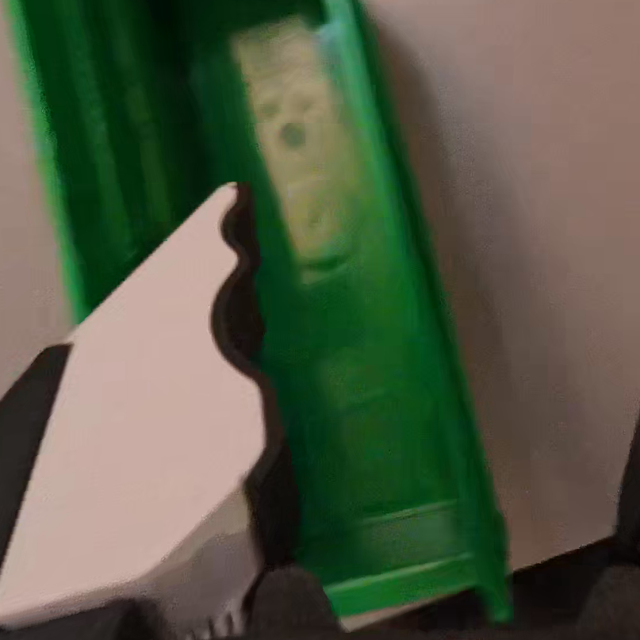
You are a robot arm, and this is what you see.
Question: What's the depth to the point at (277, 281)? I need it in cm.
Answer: 33.1 centimetres

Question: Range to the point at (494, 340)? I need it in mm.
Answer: 327 millimetres

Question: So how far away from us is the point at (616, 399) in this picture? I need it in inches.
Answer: 12.2 inches

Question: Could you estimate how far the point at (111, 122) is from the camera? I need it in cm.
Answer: 25.0 centimetres

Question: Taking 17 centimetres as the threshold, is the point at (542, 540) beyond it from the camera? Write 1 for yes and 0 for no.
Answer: 1

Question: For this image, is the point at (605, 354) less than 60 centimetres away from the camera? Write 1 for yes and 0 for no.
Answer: 1

